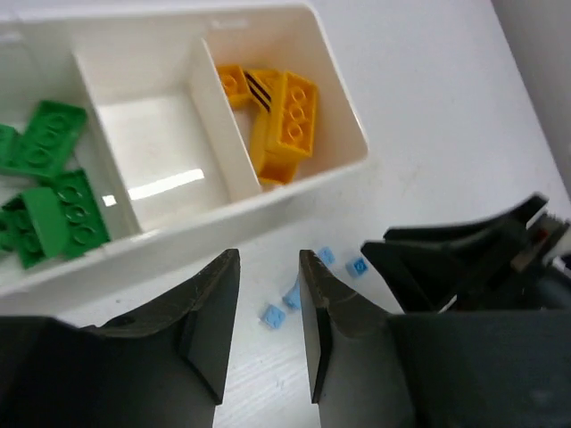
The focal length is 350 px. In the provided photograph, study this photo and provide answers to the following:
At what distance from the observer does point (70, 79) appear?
24.4 centimetres

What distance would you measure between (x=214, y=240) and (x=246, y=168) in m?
0.077

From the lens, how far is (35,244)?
23.2 centimetres

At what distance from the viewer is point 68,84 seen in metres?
0.247

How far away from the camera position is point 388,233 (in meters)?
0.314

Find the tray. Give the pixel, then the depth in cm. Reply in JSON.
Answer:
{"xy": [352, 160], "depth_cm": 28.2}

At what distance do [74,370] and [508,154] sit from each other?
58.2 cm

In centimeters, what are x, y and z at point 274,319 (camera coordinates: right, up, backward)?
(-1.1, -8.8, -30.6)

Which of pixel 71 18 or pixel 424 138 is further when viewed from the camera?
pixel 424 138

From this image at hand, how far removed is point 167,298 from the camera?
92 millimetres

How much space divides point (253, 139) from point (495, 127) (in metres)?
0.382

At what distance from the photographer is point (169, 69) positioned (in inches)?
10.90

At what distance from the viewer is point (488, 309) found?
0.703 ft

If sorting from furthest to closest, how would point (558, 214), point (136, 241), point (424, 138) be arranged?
1. point (558, 214)
2. point (424, 138)
3. point (136, 241)

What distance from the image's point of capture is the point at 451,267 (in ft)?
0.766

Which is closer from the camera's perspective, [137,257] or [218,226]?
[137,257]

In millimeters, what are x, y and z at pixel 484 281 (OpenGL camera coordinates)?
(122, -38, -213)

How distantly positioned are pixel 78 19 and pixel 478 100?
19.43 inches
